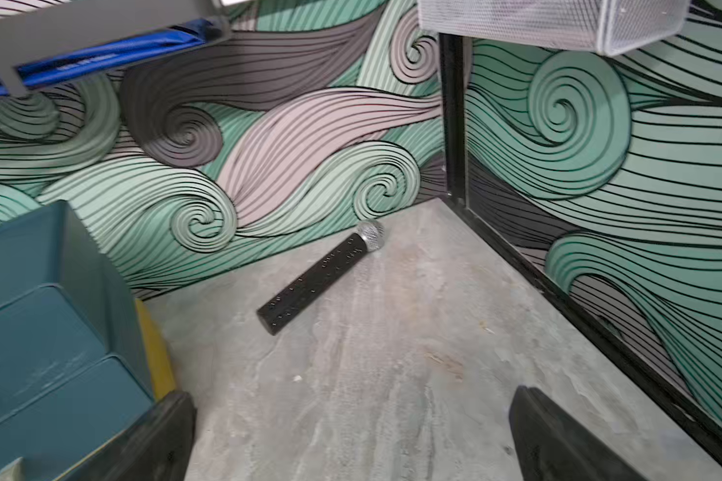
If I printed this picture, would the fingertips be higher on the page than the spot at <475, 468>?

yes

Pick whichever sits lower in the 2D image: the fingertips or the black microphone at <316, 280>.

the fingertips

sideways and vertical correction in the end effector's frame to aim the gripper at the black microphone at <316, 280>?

left by 4.5 centimeters, down by 20.0 centimeters

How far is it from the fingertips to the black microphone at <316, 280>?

38.7 centimeters

